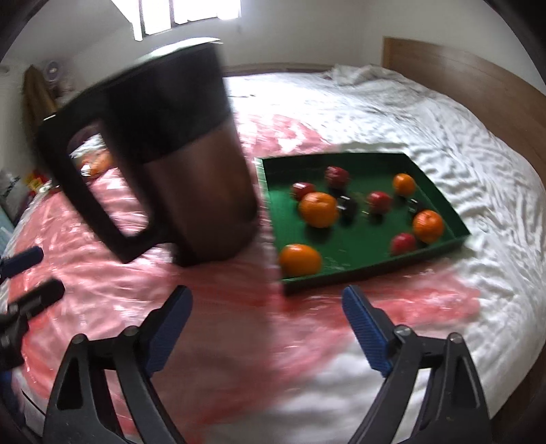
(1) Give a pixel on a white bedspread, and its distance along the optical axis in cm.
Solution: <409, 119>, 56.7 cm
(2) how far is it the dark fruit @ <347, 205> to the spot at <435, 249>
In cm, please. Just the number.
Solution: 13.5
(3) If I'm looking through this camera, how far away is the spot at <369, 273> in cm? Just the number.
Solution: 20.2
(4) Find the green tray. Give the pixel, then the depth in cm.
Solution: <440, 201>, 26.9 cm
